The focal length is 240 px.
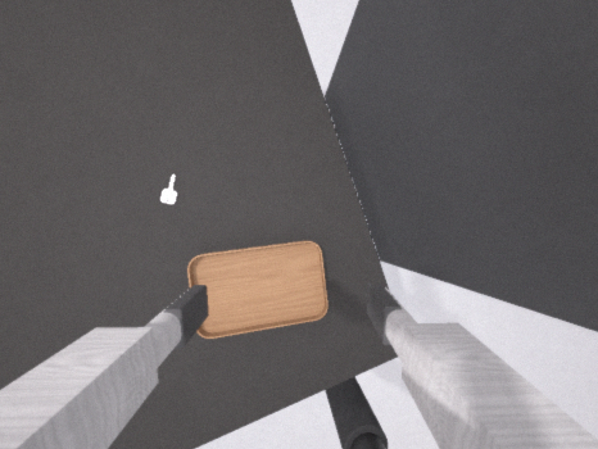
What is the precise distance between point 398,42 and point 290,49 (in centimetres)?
32.8

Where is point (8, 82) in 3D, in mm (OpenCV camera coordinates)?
(-479, -235, 420)

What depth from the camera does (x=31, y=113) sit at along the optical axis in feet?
1.386

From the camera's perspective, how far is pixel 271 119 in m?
0.456

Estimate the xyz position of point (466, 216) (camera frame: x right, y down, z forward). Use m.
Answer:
(0.415, -0.021, 0.564)

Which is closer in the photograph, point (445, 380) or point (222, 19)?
point (445, 380)

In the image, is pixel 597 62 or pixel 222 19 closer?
pixel 597 62

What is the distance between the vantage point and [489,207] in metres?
0.494

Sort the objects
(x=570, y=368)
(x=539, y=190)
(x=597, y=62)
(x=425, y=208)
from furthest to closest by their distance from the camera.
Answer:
(x=570, y=368) > (x=425, y=208) > (x=539, y=190) > (x=597, y=62)

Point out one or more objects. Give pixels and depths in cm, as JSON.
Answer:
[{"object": "key", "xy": [170, 193], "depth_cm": 43.6}, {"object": "tray", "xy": [261, 288], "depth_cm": 44.7}]

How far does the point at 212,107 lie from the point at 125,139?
0.529 ft

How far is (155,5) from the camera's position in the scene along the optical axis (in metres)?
0.441

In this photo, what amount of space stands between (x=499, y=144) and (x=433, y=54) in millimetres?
249

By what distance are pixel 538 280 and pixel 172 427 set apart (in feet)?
2.445

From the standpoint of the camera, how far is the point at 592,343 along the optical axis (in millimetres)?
1327

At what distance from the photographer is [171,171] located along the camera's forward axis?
440 mm

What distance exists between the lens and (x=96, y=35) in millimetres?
433

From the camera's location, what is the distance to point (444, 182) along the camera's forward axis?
1.964 feet
